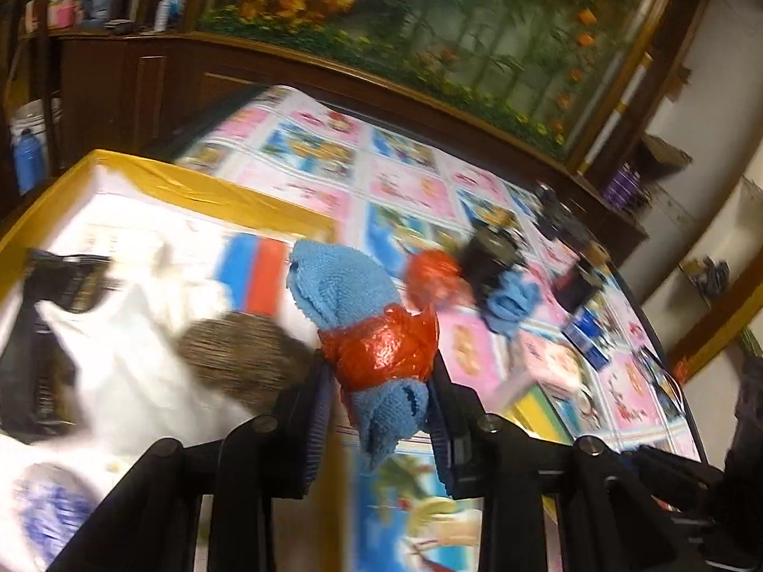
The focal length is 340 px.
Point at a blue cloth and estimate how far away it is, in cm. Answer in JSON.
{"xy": [336, 284], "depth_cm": 11.2}
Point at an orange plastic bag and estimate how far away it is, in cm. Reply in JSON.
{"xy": [395, 344], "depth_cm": 9.9}
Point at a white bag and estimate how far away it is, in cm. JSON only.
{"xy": [117, 336], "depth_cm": 13.5}
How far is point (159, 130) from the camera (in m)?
1.220
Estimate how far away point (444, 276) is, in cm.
30.4
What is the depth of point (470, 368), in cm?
28.2
